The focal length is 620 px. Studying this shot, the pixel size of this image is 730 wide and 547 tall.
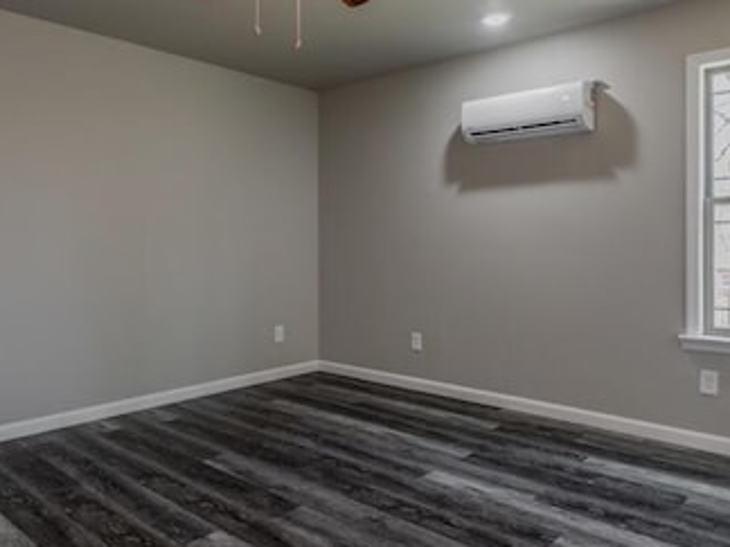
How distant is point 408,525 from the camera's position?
8.32ft

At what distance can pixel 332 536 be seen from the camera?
243 centimetres

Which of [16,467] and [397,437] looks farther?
[397,437]

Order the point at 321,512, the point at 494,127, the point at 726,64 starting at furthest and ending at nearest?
the point at 494,127
the point at 726,64
the point at 321,512

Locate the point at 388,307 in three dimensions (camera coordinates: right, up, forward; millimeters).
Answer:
(174, -254, 4875)

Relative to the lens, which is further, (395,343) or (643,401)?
(395,343)

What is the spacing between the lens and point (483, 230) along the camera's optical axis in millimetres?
4300

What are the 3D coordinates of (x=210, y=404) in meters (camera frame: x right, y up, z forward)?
(-1.07, -0.89, 4.28)

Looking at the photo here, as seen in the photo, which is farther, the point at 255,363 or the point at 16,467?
the point at 255,363

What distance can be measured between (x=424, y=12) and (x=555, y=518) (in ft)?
8.74

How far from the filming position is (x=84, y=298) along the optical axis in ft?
12.5

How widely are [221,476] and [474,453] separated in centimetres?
131

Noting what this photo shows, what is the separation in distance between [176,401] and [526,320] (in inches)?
95.3

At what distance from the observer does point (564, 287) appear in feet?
12.9

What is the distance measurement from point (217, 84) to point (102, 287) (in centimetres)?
172

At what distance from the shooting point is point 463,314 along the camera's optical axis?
14.6ft

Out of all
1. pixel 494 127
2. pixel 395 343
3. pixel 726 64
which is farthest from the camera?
pixel 395 343

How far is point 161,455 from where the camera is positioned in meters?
3.27

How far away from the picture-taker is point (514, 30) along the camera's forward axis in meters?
3.85

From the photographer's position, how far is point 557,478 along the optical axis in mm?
3037

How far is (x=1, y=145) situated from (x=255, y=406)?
2.25 m

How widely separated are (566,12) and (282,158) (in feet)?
7.90

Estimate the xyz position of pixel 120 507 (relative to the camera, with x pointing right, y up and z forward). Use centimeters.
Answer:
(-104, -99, 265)
